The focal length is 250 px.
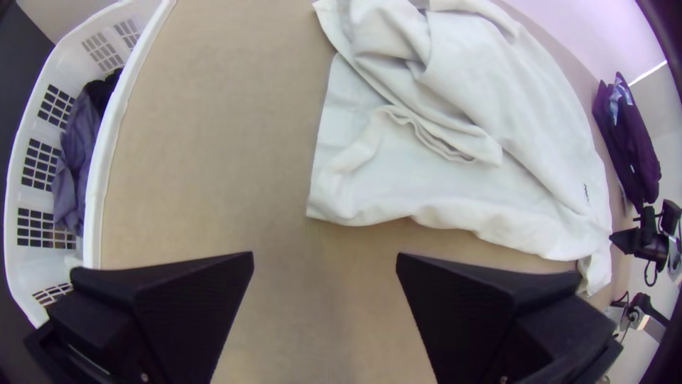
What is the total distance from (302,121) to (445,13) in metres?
0.180

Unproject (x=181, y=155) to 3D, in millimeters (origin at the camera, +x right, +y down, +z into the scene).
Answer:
(-125, -36, 187)

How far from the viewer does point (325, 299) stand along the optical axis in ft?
0.591

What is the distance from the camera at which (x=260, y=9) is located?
0.218m

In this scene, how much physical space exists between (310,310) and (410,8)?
26.8 centimetres

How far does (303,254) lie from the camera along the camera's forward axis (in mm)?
184

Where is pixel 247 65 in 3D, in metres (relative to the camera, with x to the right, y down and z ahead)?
(-0.073, -0.126, 0.204)

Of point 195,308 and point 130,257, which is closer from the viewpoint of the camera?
point 195,308

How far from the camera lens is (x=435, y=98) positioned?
0.555ft

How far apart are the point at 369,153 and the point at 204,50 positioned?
0.204 m

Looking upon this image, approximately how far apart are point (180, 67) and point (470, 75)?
0.907 feet

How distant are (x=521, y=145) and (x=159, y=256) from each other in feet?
1.126

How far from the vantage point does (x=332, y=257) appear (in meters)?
0.185

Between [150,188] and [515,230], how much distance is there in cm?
33.4

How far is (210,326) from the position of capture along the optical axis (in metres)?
0.069

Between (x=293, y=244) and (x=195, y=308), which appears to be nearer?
(x=195, y=308)

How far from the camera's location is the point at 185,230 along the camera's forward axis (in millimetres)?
179

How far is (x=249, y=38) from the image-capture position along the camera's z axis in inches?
8.26

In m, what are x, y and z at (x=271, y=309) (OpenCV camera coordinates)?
(-0.042, 0.089, 0.176)

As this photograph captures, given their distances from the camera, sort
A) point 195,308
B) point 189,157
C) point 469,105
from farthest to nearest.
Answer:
point 189,157
point 469,105
point 195,308

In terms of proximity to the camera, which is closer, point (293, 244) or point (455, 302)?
point (455, 302)

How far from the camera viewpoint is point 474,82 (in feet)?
0.511

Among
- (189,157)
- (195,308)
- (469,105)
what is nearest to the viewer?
(195,308)
